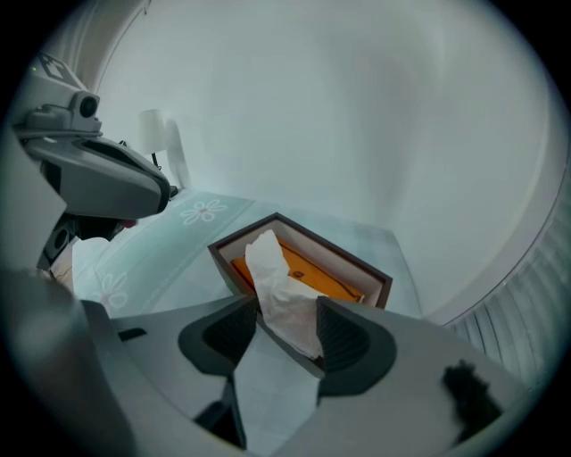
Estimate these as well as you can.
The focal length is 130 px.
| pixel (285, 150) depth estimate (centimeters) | 34 |
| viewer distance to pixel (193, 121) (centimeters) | 36 |
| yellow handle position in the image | No yellow handle in this image. |
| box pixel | (307, 260) |
